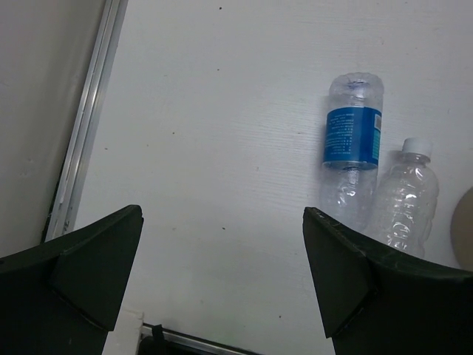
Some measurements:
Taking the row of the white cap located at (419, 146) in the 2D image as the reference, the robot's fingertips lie below it.
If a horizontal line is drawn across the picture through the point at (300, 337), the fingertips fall above it.
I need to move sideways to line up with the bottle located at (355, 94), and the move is 0.151 m right.
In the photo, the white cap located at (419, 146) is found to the right of the gripper.
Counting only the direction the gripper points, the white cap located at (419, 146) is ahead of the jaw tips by 0.160 m.
